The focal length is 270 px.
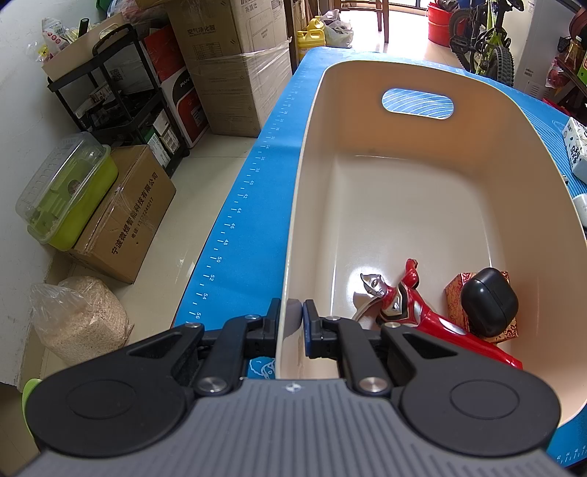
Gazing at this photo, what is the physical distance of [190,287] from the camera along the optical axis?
0.809 ft

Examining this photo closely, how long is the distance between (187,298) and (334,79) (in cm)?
24.6

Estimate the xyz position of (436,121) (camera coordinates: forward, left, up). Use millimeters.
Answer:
(249, -154, 129)

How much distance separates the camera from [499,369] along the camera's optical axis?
5.0 cm

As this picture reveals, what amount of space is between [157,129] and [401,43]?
5.555 ft

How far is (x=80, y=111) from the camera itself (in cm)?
67.8

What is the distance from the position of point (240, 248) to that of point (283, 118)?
203 millimetres

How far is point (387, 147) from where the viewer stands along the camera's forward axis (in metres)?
0.289

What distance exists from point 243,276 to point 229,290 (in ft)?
0.061

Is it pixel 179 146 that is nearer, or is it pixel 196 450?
pixel 196 450

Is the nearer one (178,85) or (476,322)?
(476,322)

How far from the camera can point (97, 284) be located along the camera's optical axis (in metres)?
0.631

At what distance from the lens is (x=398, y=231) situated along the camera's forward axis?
252 mm

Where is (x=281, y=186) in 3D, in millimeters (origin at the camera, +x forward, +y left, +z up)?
(294, 14, 58)

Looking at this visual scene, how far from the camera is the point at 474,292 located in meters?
0.160

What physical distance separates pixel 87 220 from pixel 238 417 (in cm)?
78.5

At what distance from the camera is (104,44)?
1.502ft

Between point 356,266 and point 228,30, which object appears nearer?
point 356,266

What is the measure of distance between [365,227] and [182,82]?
3.041 ft

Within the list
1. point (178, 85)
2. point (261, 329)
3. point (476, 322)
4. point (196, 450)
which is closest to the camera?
point (196, 450)

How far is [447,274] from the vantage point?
0.224m

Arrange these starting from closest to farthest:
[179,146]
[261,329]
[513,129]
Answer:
1. [261,329]
2. [513,129]
3. [179,146]

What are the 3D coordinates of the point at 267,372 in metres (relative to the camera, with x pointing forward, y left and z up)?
(0.203, 0.022, -0.107)
